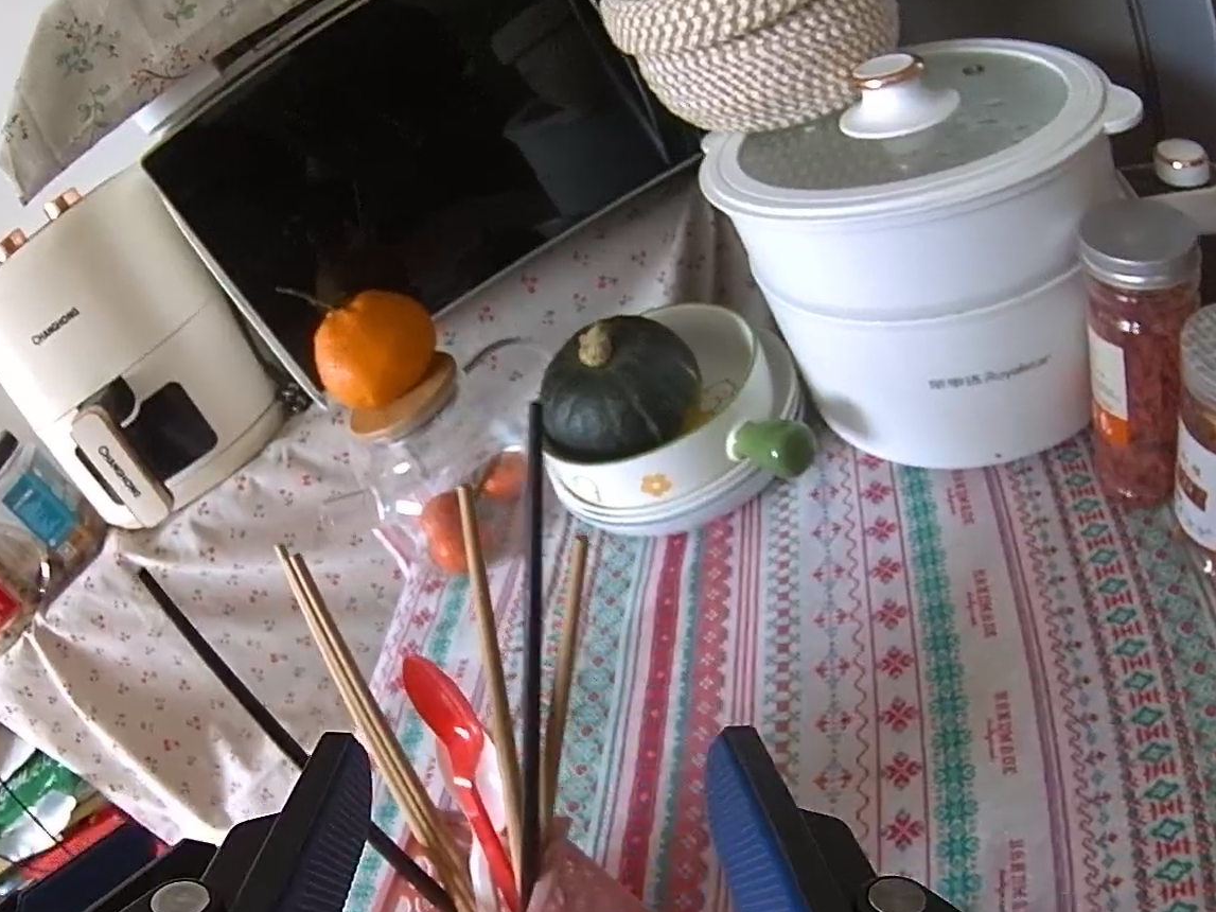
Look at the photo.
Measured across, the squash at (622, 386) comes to 100 mm.
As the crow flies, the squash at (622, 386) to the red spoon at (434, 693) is 251 mm.
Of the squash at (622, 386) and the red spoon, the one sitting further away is the squash.
